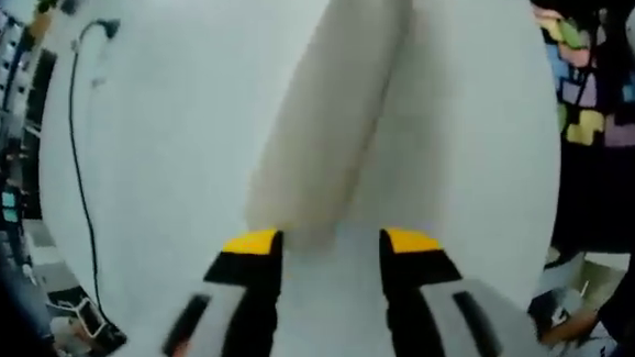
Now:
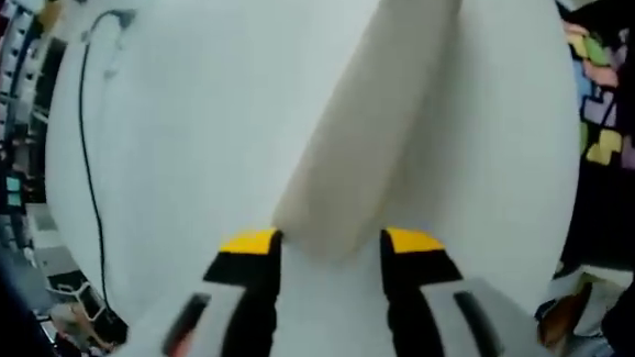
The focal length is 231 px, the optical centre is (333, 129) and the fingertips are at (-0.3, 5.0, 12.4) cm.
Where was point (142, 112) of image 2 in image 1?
[127, 119]
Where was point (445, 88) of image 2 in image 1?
[406, 83]
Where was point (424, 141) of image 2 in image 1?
[388, 134]
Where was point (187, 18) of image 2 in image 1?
[167, 25]
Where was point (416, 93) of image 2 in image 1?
[367, 94]
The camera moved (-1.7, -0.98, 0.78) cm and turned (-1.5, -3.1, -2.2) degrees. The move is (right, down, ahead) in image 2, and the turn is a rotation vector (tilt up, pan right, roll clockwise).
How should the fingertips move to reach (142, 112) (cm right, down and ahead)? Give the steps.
In image 1: (127, 119)
Lens distortion: too large to triangulate
Depth by eye ≈ 18.6 cm
Right of the camera ≈ -20.8 cm
Down from the camera ≈ -1.8 cm
From the fingertips = (right, down, depth) - fingertips = (-20.8, -1.8, 18.6) - (-0.3, 5.0, 12.4) = (-20.5, -6.8, 6.2) cm
If I closed now, would that point be between the fingertips? no
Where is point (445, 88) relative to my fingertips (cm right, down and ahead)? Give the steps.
In image 1: (406, 83)
Lens distortion: too large to triangulate
Depth by eye ≈ 15.0 cm
Right of the camera ≈ 8.1 cm
Down from the camera ≈ -2.9 cm
From the fingertips = (right, down, depth) - fingertips = (8.1, -2.9, 15.0) - (-0.3, 5.0, 12.4) = (8.4, -7.9, 2.6) cm
If I closed now, would that point be between the fingertips? no
